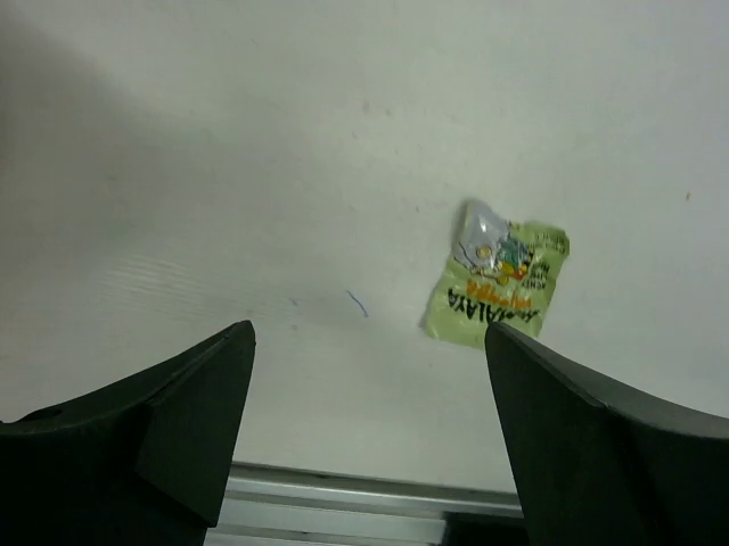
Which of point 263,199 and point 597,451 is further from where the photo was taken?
point 263,199

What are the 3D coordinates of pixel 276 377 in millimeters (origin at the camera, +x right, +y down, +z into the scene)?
(-71, 71, 326)

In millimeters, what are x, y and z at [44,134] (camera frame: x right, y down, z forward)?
(-209, -93, 282)

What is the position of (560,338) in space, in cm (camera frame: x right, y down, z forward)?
(14.5, 4.5, 34.6)

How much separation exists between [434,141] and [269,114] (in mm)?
113

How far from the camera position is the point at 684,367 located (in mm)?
364

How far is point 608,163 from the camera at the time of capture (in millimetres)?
326

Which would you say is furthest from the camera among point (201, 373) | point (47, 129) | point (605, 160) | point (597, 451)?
point (605, 160)

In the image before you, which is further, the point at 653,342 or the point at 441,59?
the point at 653,342

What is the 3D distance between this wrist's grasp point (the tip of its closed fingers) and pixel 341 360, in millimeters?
186

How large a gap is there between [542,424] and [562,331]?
10.50 inches

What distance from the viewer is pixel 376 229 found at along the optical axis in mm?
316

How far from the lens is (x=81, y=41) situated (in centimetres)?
27.5

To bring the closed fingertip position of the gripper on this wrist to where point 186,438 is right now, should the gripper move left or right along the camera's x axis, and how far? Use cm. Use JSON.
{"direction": "left", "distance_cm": 3.9}

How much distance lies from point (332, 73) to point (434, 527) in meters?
0.352

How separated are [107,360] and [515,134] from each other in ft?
1.074

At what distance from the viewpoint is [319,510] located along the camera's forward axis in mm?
345

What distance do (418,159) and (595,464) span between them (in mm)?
260

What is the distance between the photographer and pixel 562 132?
1.044ft

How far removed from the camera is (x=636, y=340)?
354 millimetres

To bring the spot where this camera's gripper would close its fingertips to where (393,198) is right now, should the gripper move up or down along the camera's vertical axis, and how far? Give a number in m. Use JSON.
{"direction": "up", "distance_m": 0.075}

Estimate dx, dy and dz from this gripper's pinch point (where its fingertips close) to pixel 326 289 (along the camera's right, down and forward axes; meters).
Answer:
(-0.032, -0.011, 0.170)

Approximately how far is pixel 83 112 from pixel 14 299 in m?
0.134

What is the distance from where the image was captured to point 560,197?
32.6 centimetres

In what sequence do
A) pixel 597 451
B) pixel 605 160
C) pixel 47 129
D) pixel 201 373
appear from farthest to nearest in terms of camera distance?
pixel 605 160 > pixel 47 129 > pixel 201 373 > pixel 597 451

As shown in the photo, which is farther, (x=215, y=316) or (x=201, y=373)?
(x=215, y=316)

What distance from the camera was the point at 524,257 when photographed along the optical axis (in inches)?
12.57
